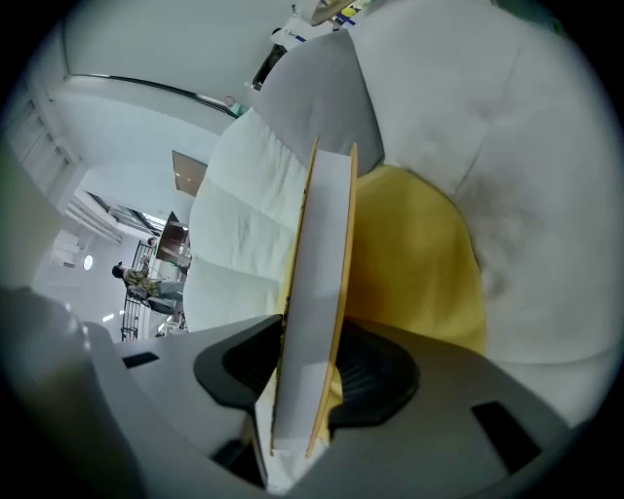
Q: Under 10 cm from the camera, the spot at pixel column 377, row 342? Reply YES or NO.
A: YES
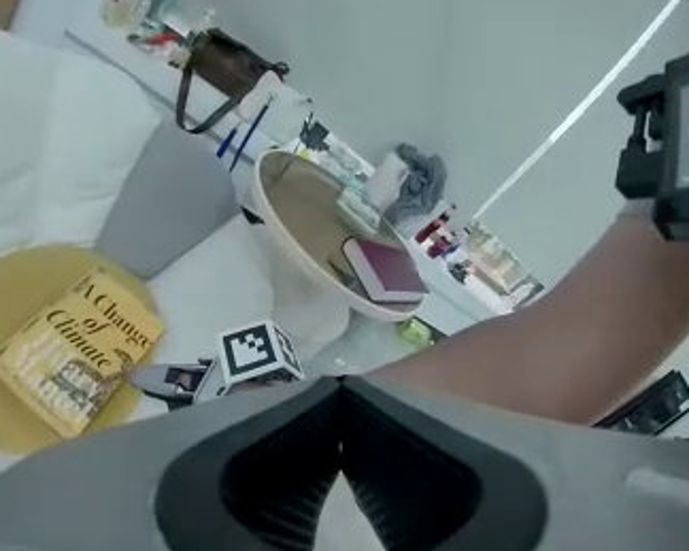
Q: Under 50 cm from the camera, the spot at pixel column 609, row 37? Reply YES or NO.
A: NO
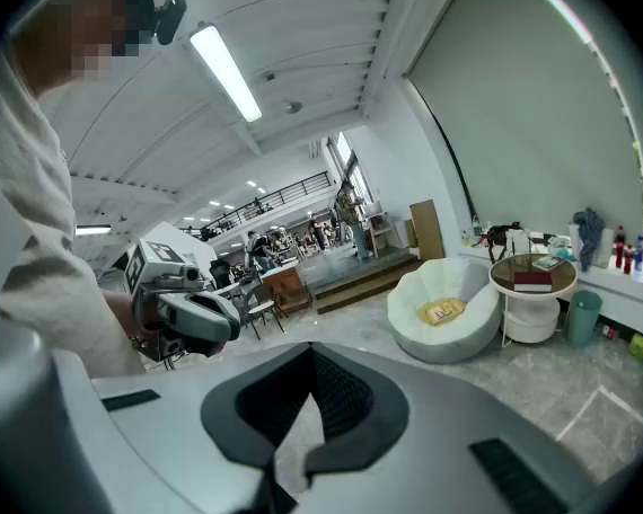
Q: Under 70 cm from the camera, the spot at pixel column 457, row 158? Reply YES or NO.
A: NO
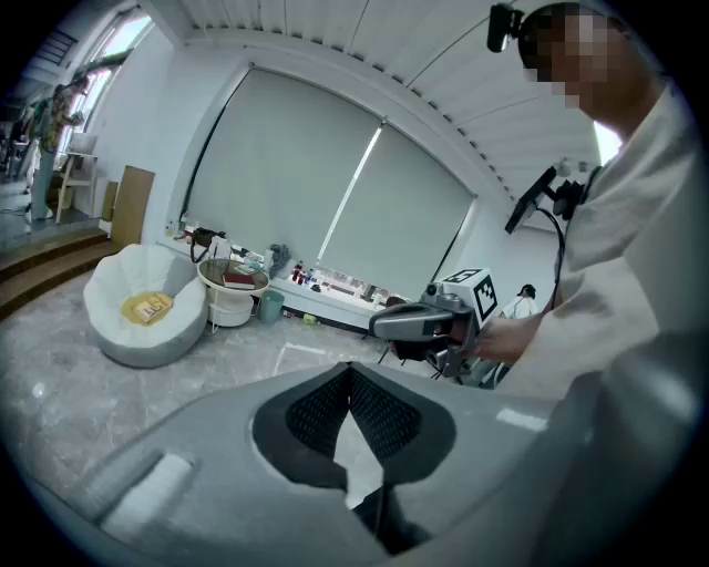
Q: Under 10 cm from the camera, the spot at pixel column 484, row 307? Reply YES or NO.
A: NO
